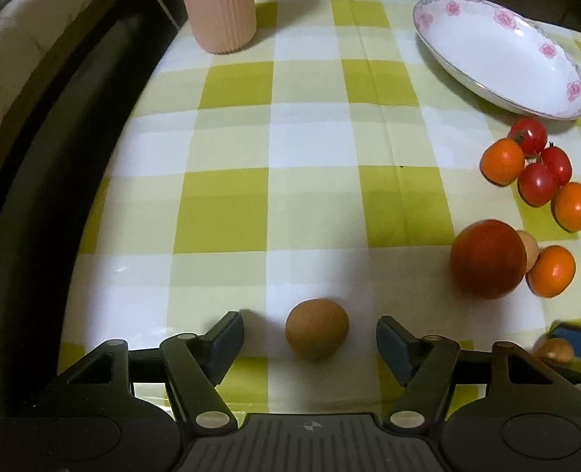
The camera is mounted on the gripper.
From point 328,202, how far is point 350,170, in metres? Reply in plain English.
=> My estimate is 0.028 m.
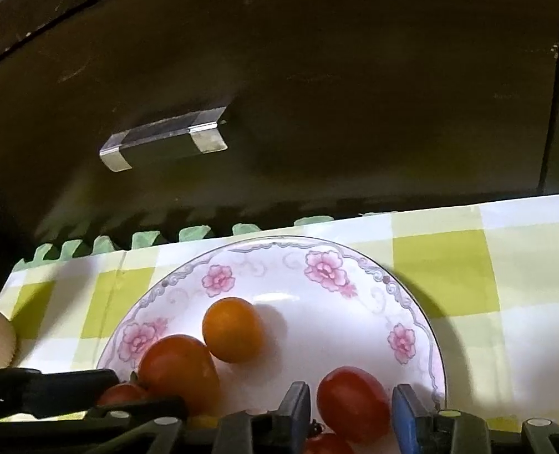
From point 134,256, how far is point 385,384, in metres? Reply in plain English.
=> My estimate is 0.214 m.
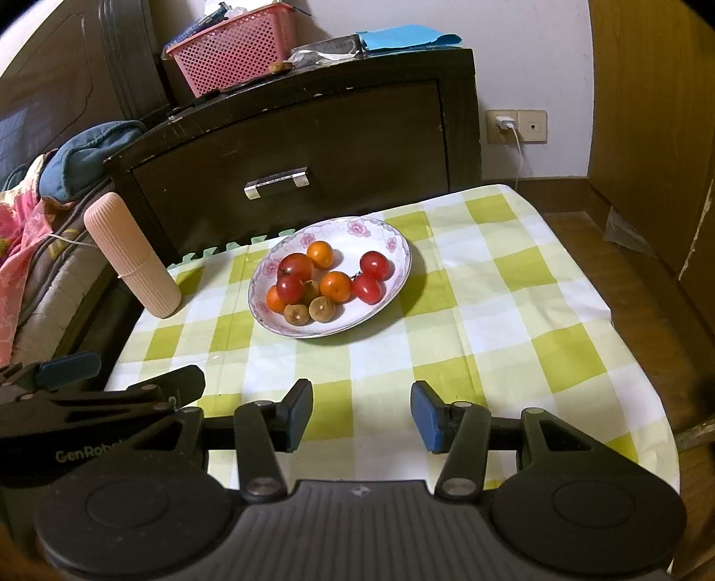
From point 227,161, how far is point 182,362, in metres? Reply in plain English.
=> My estimate is 0.270 m.
